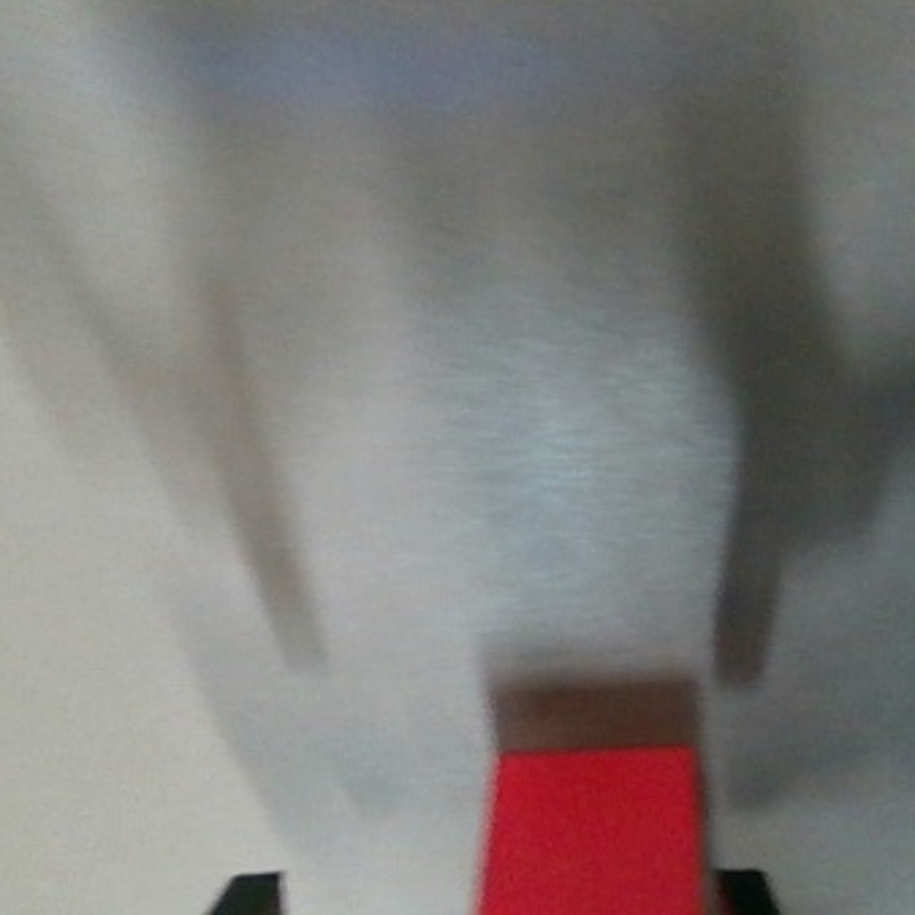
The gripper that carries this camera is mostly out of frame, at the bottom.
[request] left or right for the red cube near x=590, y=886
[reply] right
